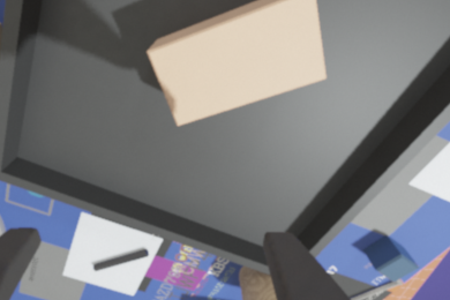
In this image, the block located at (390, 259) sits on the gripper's right.
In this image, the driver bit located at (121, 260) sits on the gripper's left.
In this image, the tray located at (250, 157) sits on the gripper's right.
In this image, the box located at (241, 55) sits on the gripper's right.
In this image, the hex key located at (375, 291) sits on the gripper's right.
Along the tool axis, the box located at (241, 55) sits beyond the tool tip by 5.5 centimetres.
